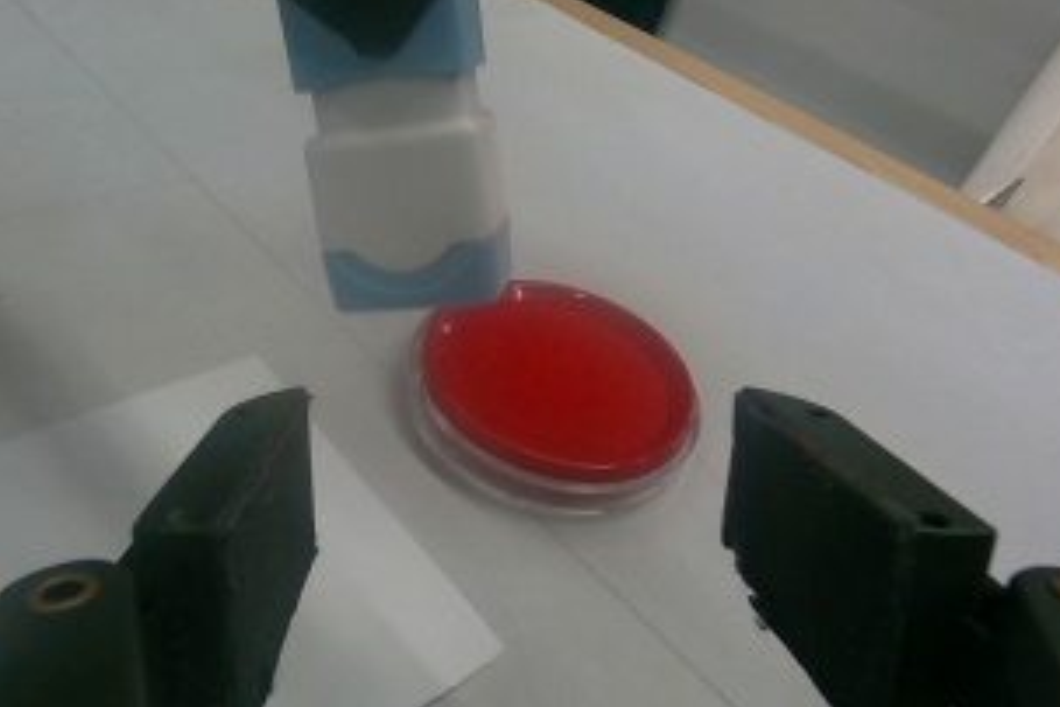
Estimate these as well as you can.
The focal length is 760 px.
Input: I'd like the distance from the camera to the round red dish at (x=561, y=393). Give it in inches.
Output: around 7.9 in
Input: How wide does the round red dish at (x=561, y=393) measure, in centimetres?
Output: around 7.5 cm
